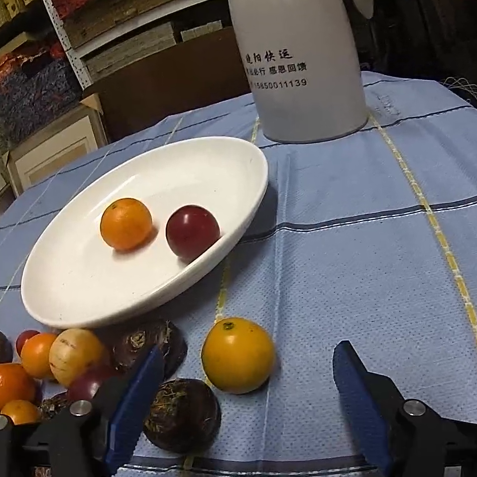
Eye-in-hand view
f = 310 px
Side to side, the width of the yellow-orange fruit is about 36 millimetres.
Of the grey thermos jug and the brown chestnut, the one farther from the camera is the grey thermos jug.
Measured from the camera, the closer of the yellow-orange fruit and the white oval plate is the yellow-orange fruit.
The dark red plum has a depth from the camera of 203 millimetres.
